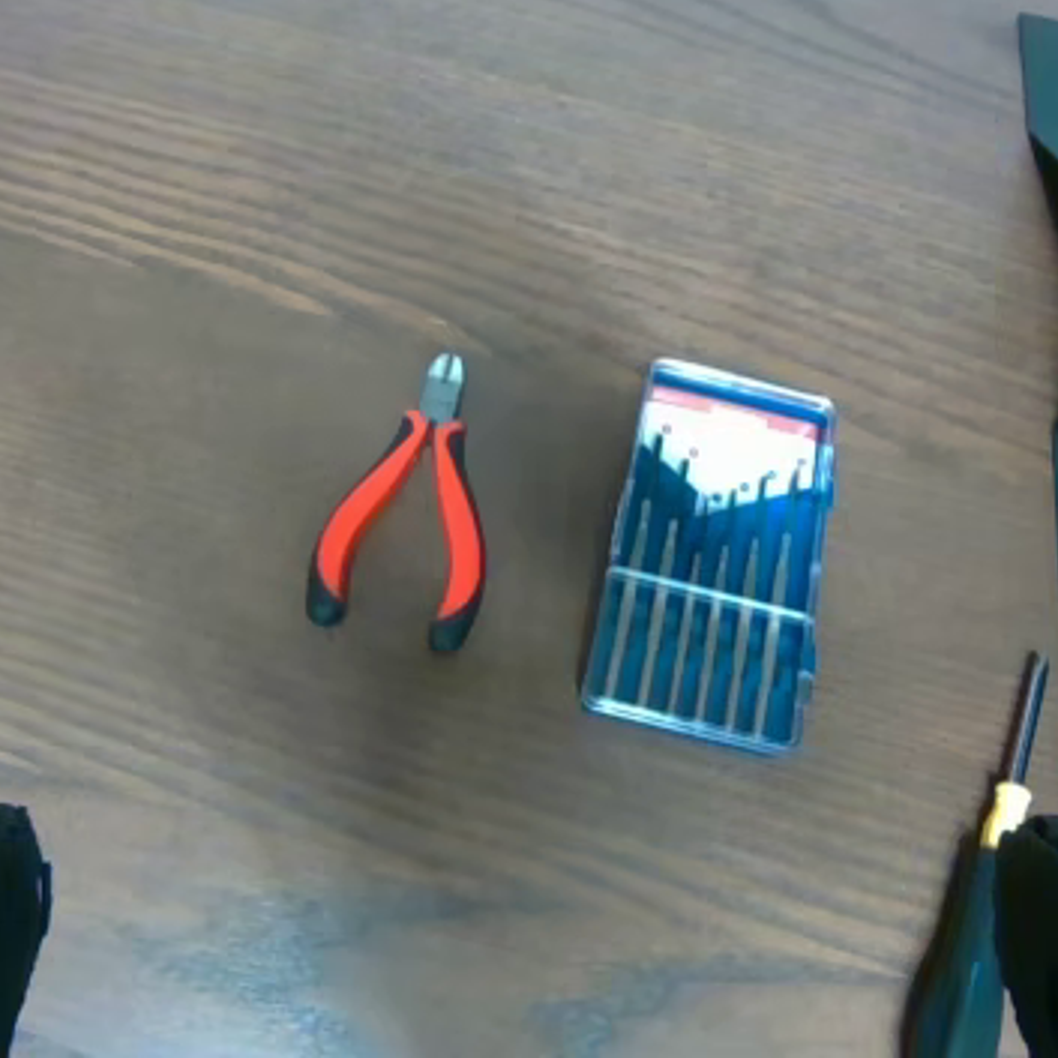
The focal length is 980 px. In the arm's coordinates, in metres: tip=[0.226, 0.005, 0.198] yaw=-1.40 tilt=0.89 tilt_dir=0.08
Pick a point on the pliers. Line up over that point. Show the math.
Pliers: at (433, 424)
Spot straight below the gripper: (434, 929)
Error right in the image ≈ -0.008 m
Error up in the image ≈ 0.164 m
Image right, in the arm's axes = (cos(yaw), sin(yaw)) = (cos(-1.40), sin(-1.40)) = (0.170, -0.985)
Image up, in the arm's axes = (-sin(yaw), cos(yaw)) = (0.985, 0.170)
Move = error right · image right + error up · image up = -0.008 · (0.170, -0.985) + 0.164 · (0.985, 0.170) = (0.160, 0.036) m
Target = tip + move = (0.226, 0.005) + (0.160, 0.036) = (0.386, 0.041) m
Distance to move = √(0.160² + 0.036²) = 0.164 m
Lined up before moving (within 0.02 m)? 0.164 ≥ 0.02, so no
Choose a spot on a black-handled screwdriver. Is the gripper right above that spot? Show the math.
Black-handled screwdriver: at (966, 996)
Spot straight below the gripper: (434, 929)
Error right in the image ≈ 0.158 m
Error up in the image ≈ -0.017 m
Image right, in the arm's axes = (cos(yaw), sin(yaw)) = (cos(-1.40), sin(-1.40)) = (0.170, -0.985)
Image up, in the arm's axes = (-sin(yaw), cos(yaw)) = (0.985, 0.170)
Move = error right · image right + error up · image up = 0.158 · (0.170, -0.985) + (-0.017) · (0.985, 0.170) = (0.010, -0.159) m
Target = tip + move = (0.226, 0.005) + (0.010, -0.159) = (0.236, -0.154) m
Distance to move = √(0.010² + (-0.159)²) = 0.159 m
Lined up (within 0.02 m)? 0.159 ≥ 0.02, so no
